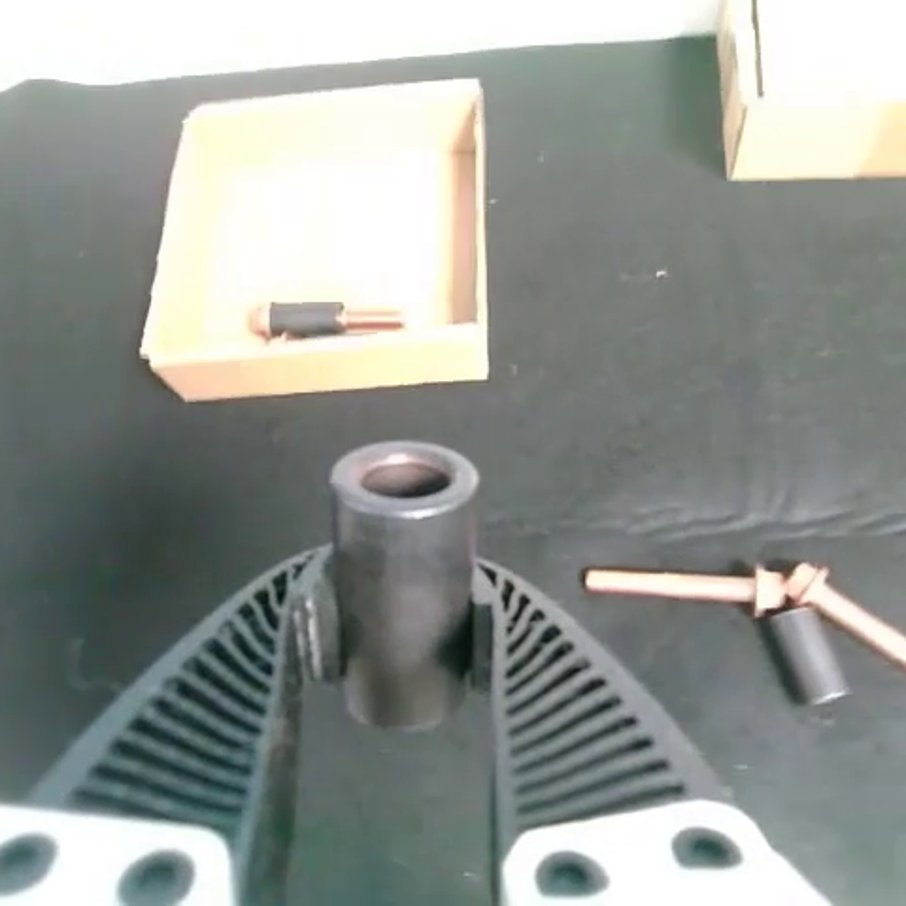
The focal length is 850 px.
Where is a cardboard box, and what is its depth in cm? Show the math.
Pixel: (187, 246)
Opposite edges: (303, 95), (323, 391)
Apparent span = √((323 - 303)² + (391 - 95)²) = 297 px
Real span ≈ 15.1 cm
Depth = focal length × real span / apparent span = 850 × 15.1 / 297 = 43.2 cm
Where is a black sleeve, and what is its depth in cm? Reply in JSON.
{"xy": [406, 536], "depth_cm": 11.3}
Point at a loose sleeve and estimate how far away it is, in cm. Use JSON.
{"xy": [805, 655], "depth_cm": 32.6}
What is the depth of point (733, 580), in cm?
34.3
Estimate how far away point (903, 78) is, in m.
0.375
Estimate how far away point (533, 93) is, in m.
0.474
